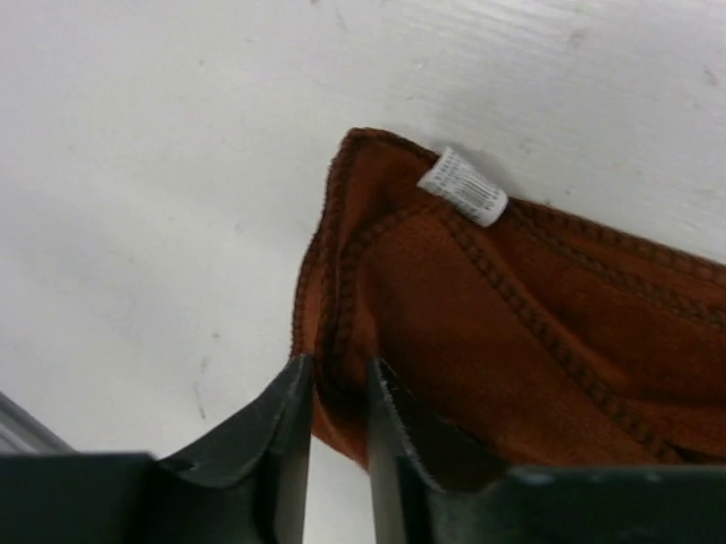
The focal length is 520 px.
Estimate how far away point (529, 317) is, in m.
0.154
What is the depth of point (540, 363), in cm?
15.4
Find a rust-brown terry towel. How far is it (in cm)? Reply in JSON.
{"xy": [577, 343], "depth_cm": 15.3}
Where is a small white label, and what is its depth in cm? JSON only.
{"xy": [454, 179], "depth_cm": 15.2}
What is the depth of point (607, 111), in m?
0.144
